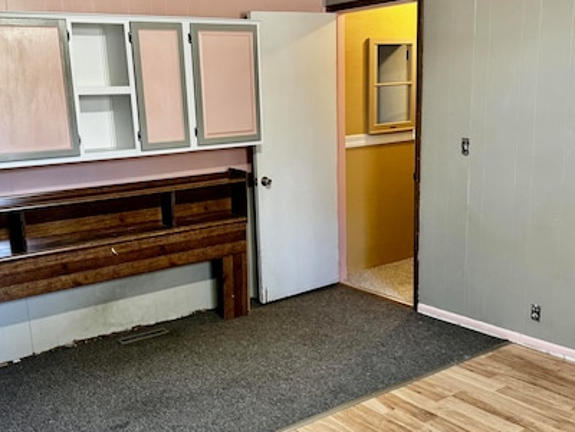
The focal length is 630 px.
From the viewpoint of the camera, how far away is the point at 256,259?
4.41 m

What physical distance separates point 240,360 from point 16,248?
1398 millimetres

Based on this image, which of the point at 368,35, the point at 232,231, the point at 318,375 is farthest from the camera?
the point at 368,35

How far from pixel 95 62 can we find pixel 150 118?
18.0 inches

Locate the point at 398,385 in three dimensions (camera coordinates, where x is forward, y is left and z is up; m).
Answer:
(3.22, -0.56, -0.86)

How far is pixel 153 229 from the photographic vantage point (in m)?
3.78

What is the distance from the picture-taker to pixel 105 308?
12.7 ft

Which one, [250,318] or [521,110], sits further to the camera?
[250,318]

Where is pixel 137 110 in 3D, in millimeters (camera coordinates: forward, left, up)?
(3567, 862, 604)

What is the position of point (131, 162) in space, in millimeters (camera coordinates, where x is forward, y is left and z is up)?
(3827, 962, 332)

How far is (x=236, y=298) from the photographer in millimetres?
4159

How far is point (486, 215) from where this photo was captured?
3758 mm

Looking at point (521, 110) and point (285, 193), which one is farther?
point (285, 193)

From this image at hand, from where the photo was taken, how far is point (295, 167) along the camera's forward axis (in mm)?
4439

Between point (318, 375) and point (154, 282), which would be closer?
point (318, 375)

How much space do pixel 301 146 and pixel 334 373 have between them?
173cm

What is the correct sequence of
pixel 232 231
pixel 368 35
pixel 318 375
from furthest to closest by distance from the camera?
pixel 368 35, pixel 232 231, pixel 318 375

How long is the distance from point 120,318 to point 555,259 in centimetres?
258

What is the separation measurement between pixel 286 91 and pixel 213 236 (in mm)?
1137

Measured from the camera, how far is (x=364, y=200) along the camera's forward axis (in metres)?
5.15

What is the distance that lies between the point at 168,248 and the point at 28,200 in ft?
2.81

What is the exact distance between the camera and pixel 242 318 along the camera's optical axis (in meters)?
4.17

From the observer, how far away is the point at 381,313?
423cm
